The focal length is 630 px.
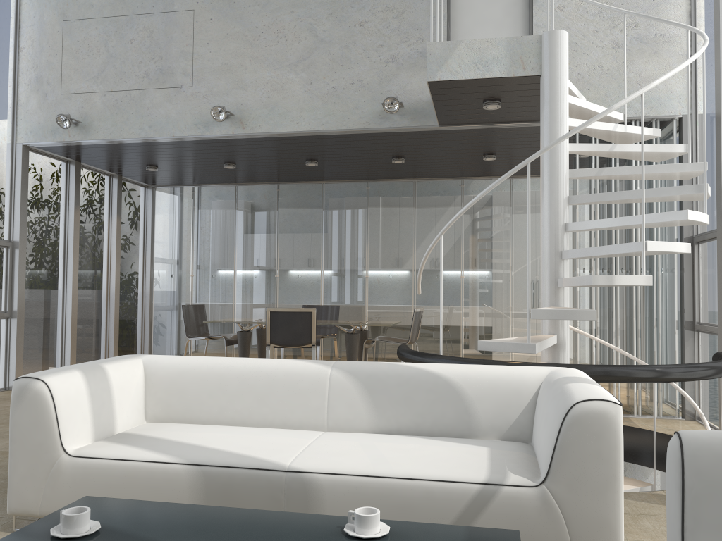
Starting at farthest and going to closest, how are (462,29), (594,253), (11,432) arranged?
(462,29)
(594,253)
(11,432)

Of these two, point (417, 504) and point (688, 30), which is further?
point (688, 30)

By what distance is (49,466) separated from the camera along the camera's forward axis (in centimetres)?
273

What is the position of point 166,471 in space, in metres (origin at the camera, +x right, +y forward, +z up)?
(-0.82, 2.63, -0.85)

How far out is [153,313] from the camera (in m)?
9.51

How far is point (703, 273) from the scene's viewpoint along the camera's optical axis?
536 cm

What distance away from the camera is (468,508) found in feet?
7.80

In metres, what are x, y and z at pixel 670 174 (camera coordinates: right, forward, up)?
(2.17, 4.40, 0.68)

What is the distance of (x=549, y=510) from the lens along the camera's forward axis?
2.32 m

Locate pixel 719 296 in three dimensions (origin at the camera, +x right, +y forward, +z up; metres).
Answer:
(2.68, 4.68, -0.20)

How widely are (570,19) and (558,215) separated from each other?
7.85ft

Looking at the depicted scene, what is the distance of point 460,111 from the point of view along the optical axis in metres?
5.52

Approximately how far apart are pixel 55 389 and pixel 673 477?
97.0 inches

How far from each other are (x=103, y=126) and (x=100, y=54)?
784mm

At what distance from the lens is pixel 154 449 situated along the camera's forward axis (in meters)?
2.76

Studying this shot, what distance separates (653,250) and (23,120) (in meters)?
6.48

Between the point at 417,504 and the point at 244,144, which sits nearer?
the point at 417,504

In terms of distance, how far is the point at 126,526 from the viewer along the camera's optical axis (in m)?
1.84

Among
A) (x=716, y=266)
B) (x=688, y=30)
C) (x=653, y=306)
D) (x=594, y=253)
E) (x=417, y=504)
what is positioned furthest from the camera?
(x=653, y=306)

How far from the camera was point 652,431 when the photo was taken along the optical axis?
16.5ft

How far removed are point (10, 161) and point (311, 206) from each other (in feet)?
12.6

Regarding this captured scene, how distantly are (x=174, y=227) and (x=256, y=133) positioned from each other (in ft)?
12.0

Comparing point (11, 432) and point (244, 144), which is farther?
point (244, 144)
